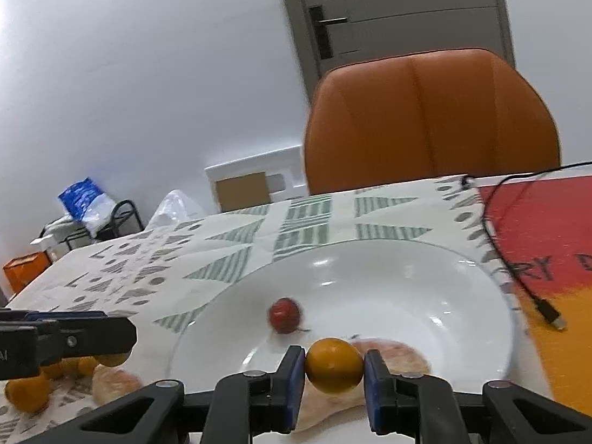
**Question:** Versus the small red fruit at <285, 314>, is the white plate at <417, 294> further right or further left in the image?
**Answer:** right

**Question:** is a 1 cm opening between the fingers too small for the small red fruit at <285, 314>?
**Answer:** yes

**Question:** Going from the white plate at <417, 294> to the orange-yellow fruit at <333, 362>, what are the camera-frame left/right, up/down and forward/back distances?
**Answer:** left 5.8 cm, then down 0.9 cm, then back 15.2 cm

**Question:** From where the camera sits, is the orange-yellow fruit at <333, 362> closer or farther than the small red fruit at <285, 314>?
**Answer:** closer

